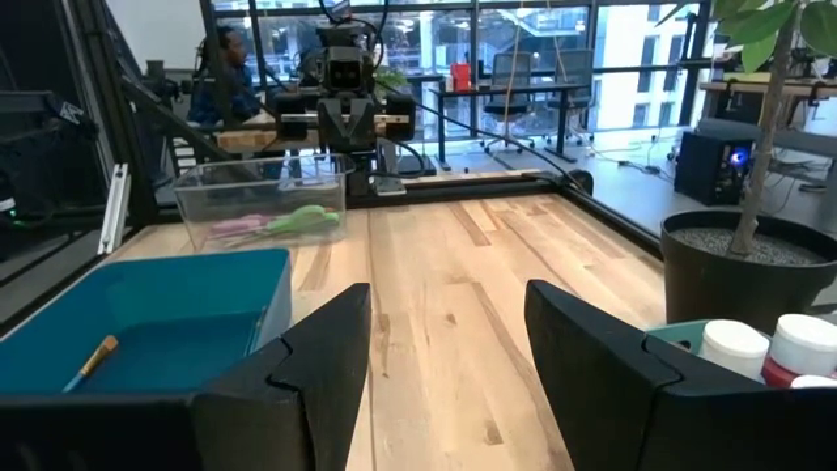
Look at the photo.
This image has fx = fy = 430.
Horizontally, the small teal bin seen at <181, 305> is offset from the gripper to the left.
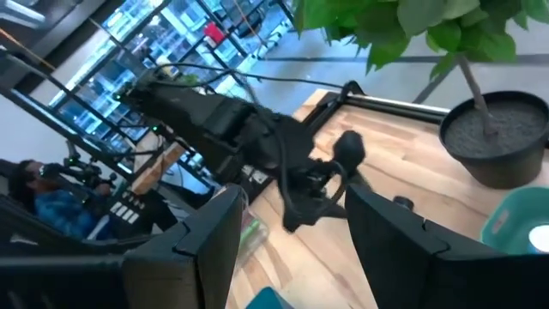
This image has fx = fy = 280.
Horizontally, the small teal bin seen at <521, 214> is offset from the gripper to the right.
